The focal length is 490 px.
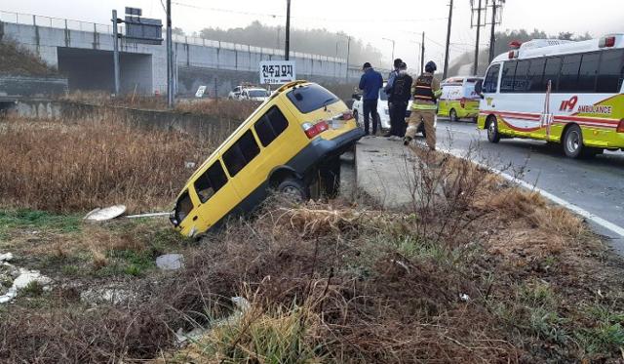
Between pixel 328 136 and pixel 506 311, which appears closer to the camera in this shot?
pixel 506 311

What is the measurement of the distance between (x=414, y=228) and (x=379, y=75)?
840 cm

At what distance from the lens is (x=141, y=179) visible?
10.8 m

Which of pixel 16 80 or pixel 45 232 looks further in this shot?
pixel 16 80

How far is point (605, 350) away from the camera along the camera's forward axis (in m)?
2.75

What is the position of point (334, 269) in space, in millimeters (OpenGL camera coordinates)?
(162, -621, -3463)

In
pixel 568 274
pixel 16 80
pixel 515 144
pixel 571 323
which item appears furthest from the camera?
pixel 16 80

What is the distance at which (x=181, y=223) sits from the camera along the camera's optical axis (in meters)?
7.91

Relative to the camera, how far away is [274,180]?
7246 mm

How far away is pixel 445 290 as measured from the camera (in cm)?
315

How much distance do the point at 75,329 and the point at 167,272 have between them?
2.40 metres

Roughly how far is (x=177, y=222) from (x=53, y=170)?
11.9 ft

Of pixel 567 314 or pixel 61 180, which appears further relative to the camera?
pixel 61 180

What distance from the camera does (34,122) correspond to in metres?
20.2

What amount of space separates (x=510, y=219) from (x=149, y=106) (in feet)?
65.9

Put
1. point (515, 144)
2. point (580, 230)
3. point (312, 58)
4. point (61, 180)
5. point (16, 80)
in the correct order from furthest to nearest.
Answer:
point (312, 58)
point (16, 80)
point (515, 144)
point (61, 180)
point (580, 230)

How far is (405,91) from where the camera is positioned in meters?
11.5

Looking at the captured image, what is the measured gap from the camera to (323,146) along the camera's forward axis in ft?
23.1

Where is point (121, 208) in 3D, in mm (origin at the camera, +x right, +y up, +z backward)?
(-3603, -498, -9250)

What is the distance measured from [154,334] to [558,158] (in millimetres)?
11048

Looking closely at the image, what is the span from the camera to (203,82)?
60531mm

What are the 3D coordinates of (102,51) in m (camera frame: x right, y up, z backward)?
(-21.45, 13.40, -50.19)

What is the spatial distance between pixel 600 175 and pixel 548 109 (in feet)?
12.0
